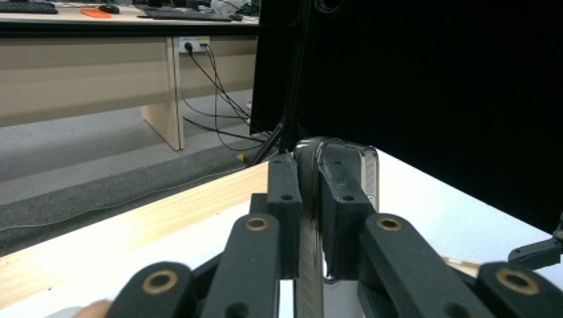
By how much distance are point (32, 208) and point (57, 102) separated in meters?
0.49

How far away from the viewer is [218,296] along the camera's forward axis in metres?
0.05

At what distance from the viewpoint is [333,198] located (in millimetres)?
80

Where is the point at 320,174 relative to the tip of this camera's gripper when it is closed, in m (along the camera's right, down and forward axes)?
(0.004, -0.002, -0.014)

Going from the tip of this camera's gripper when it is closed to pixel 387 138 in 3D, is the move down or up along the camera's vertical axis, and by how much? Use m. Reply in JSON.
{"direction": "up", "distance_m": 0.096}

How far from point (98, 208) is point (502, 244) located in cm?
147.6

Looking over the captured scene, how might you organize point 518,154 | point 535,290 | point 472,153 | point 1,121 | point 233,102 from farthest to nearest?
point 233,102 > point 1,121 > point 472,153 > point 518,154 > point 535,290

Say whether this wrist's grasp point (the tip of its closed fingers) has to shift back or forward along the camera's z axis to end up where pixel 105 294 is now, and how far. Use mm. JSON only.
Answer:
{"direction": "forward", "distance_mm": 187}

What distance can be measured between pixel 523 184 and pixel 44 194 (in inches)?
76.94

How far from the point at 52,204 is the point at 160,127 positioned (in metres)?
0.76

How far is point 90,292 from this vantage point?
0.985ft

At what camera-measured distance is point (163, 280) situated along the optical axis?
57 millimetres

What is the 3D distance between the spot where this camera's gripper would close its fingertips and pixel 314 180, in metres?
0.008

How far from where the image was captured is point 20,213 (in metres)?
1.25

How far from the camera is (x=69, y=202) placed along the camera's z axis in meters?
1.34

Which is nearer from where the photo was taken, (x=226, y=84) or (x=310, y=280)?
(x=310, y=280)

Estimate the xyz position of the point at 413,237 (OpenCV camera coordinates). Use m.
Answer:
(0.030, 0.018, 0.066)

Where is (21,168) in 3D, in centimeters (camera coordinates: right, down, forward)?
(-137.1, 5.1, 151.1)

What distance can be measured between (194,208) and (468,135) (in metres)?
0.95

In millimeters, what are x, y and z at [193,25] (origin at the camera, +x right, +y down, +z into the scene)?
(-323, -491, 1052)

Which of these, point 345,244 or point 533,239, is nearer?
point 345,244

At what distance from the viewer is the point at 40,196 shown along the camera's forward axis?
1347mm

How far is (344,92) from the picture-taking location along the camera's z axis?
1312mm

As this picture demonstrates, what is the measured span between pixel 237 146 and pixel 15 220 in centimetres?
113.9

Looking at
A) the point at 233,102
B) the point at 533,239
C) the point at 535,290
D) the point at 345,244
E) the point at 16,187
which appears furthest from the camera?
the point at 233,102

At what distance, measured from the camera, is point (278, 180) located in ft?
0.30

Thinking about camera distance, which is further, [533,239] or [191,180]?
[191,180]
